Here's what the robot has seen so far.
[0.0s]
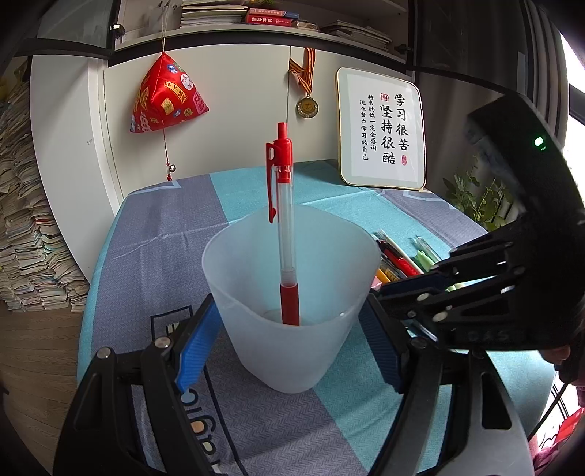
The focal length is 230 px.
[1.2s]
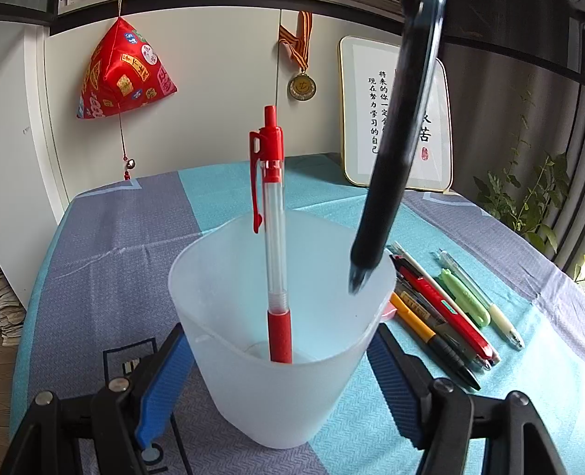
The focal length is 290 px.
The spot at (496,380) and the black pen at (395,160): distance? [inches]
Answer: Roughly 7.2 inches
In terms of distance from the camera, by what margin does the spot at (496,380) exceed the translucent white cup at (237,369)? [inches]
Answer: Roughly 2.8 inches
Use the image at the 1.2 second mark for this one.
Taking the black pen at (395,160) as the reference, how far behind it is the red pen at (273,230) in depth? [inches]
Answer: Roughly 1.8 inches
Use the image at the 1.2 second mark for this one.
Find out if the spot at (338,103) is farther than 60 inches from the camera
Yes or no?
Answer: No
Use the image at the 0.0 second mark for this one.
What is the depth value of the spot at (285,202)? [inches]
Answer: Roughly 4.4 inches
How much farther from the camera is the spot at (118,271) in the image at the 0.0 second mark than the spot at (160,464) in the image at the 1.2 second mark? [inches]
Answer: 3.5 inches
